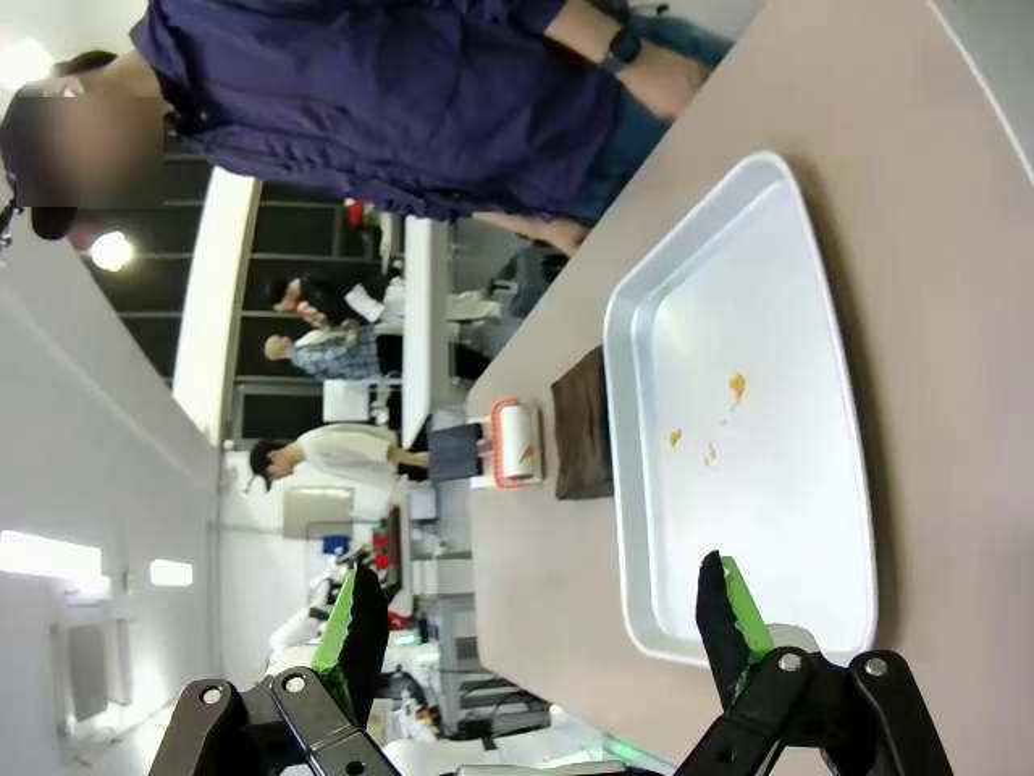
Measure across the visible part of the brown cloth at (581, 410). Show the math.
Real size: about 16.6 cm
Opposite edges: (579, 362), (585, 499)
Apparent size = sqrt((585 - 579)^2 + (499 - 362)^2) = 137 px
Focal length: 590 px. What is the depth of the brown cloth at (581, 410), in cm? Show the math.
Depth = focal length * real size / apparent size = 590 * 16.6 / 137 = 71.5 cm
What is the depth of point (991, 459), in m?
0.228
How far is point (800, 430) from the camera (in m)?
0.370
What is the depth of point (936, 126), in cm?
24.8
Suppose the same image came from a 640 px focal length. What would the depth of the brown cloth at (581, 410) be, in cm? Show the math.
Depth = focal length * real size / apparent size = 640 * 16.6 / 137 = 77.5 cm
